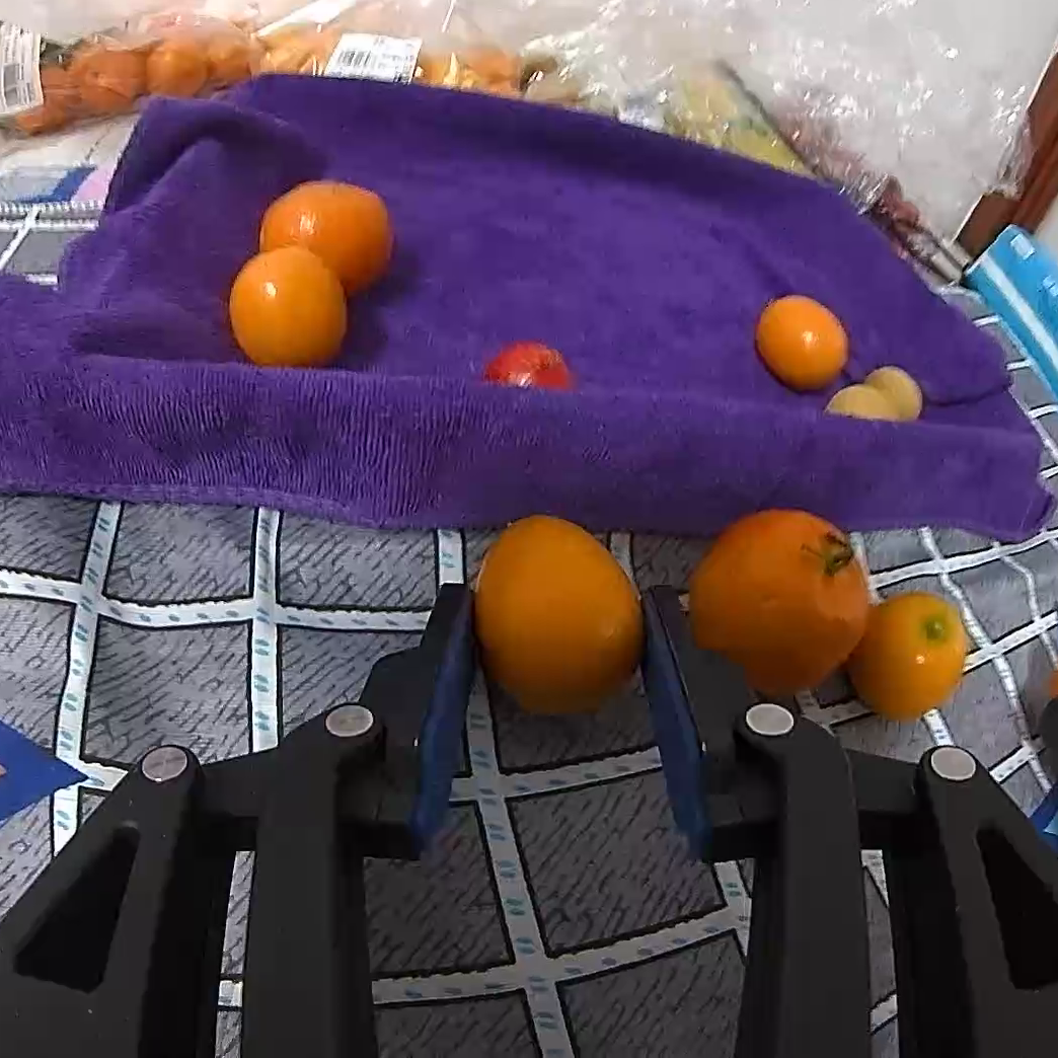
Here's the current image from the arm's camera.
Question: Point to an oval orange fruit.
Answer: (557, 614)

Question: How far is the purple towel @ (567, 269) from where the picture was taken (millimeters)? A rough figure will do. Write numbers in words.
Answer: two hundred thirty-one millimetres

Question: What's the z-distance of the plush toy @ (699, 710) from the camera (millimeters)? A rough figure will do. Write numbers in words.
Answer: not visible

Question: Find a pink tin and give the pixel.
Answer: not in this picture

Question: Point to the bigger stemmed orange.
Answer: (777, 601)

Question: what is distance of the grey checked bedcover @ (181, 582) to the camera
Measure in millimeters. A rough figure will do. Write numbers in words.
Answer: one hundred thirteen millimetres

